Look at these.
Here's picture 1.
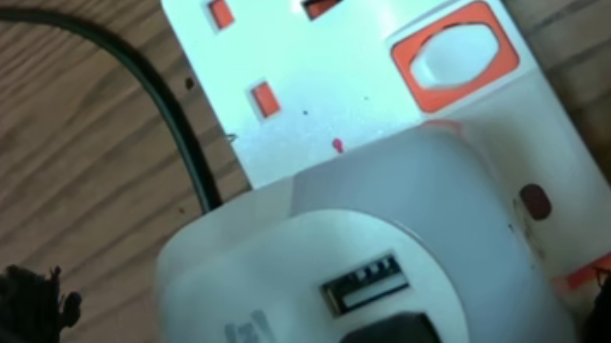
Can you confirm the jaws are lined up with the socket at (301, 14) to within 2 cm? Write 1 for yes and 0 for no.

0

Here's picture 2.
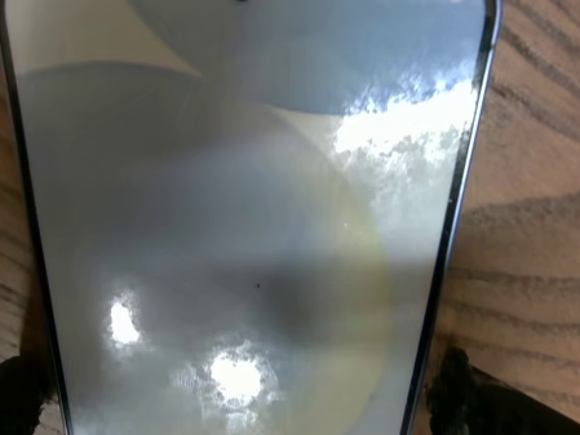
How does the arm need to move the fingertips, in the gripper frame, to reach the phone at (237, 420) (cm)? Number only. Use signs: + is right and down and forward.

[-0.1, 0.7, -0.5]

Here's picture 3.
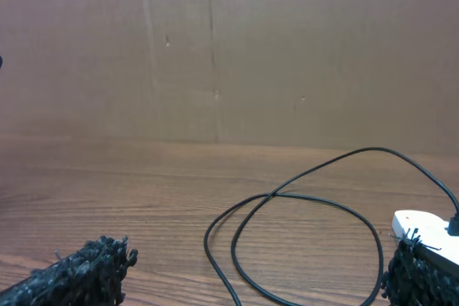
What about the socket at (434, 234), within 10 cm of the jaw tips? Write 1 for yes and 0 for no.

0

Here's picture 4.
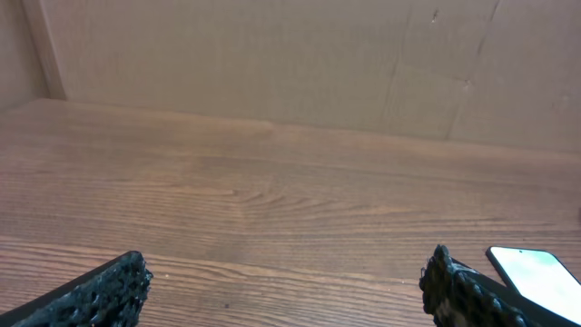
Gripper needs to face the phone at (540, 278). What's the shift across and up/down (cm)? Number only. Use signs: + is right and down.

[26.2, 17.1]

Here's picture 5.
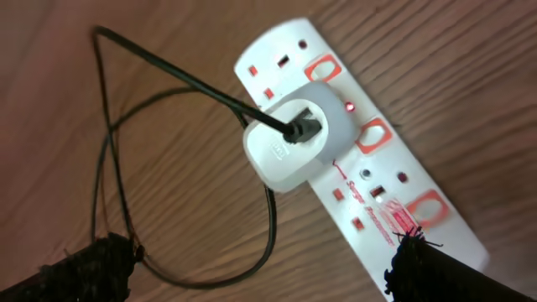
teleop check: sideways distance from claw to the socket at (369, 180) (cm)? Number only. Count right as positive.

6.5

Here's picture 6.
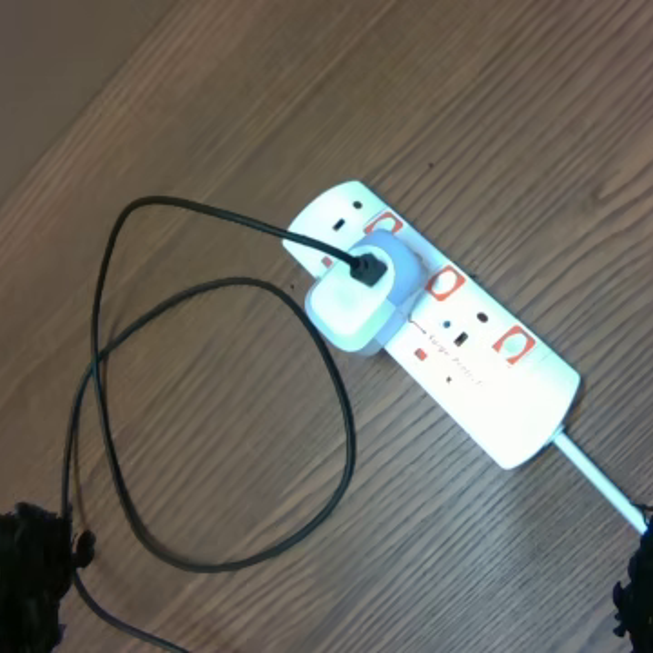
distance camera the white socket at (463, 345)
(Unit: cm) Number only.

33.3

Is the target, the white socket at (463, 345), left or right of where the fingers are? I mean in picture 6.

right

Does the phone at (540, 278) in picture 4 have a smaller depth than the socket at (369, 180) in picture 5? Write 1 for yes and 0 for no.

0

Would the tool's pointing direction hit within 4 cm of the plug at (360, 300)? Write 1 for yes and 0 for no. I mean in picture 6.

0

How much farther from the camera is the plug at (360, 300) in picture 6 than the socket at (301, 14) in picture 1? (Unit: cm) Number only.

20.8

